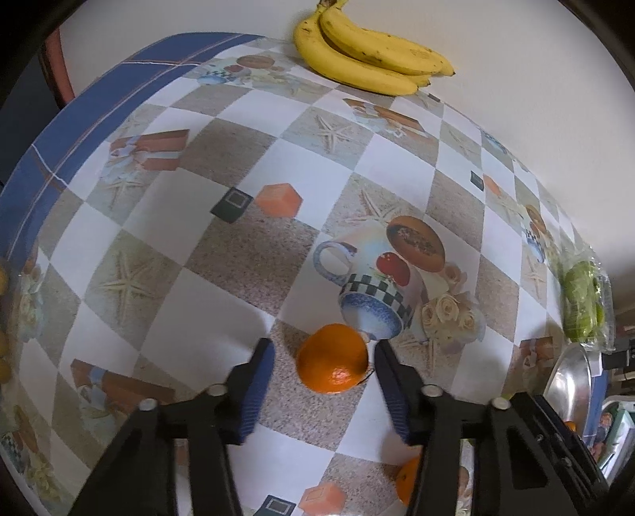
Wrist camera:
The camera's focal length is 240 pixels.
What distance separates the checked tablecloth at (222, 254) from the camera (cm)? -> 14.1 centimeters
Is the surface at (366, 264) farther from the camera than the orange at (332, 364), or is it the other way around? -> the surface at (366, 264)
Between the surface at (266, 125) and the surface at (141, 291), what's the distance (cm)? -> 16.4 centimeters
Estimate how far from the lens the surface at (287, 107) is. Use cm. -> 18.8 centimeters
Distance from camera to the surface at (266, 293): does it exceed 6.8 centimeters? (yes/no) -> yes
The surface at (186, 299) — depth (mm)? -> 130 millimeters
